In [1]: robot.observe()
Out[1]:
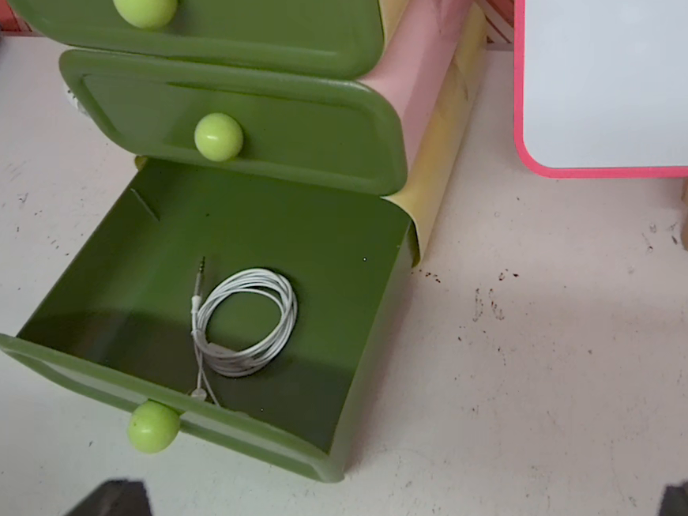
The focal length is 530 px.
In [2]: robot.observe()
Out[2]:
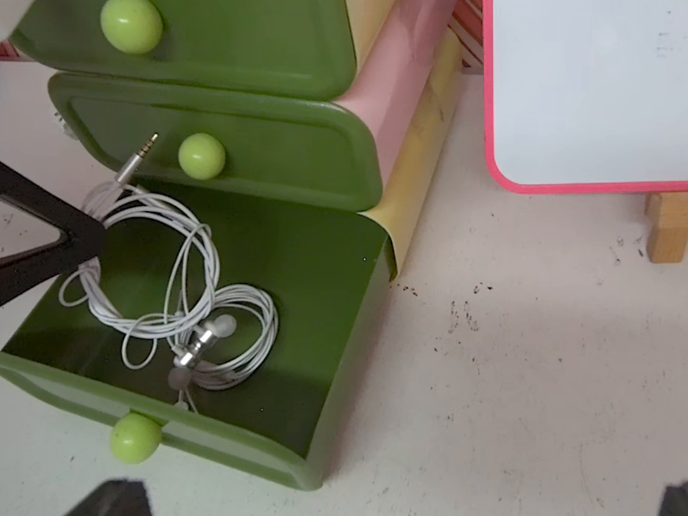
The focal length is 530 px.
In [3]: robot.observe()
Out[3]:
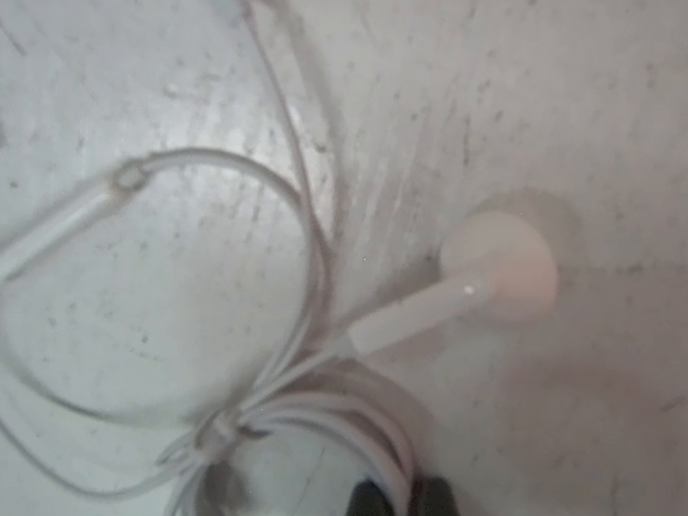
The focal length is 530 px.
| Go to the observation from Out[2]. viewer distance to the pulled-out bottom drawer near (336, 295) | 362 mm |
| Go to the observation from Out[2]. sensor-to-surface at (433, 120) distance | 360 mm |
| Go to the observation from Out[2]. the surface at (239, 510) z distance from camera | 308 mm |
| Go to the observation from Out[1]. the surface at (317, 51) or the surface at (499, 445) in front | The surface at (317, 51) |
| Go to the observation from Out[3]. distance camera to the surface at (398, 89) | 71 mm |
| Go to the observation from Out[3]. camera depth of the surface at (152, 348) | 101 mm |
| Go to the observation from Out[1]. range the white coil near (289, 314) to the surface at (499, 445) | 143 mm |
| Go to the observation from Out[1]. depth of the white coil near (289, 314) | 341 mm |
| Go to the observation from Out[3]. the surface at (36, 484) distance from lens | 124 mm |
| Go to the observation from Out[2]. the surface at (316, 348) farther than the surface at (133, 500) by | 247 mm |
